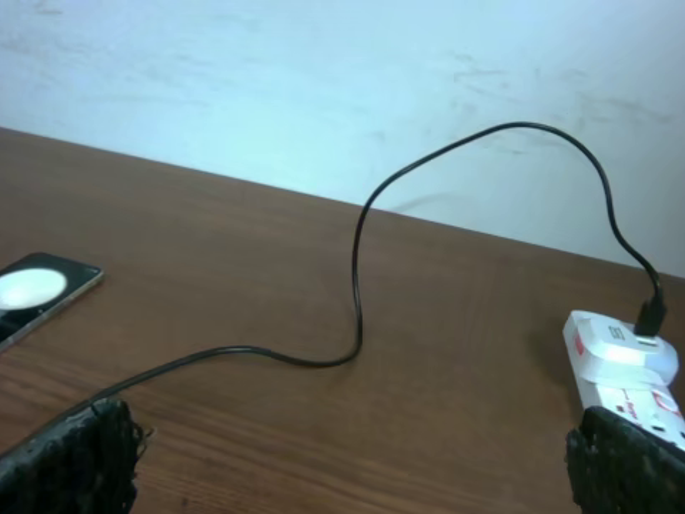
From the camera's point of view, is pixel 103,474 or pixel 454,183 farther away?
Answer:
Pixel 454,183
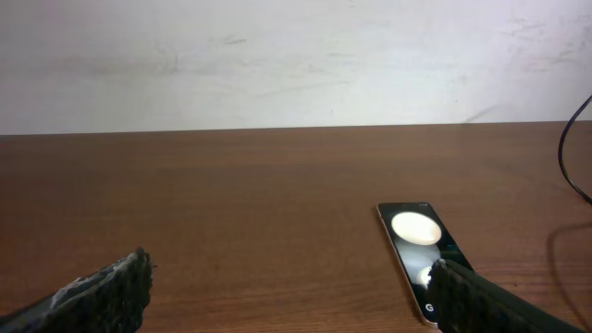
From the camera's point of view, is pixel 545,138 or pixel 24,205 farther away?
Answer:
Pixel 545,138
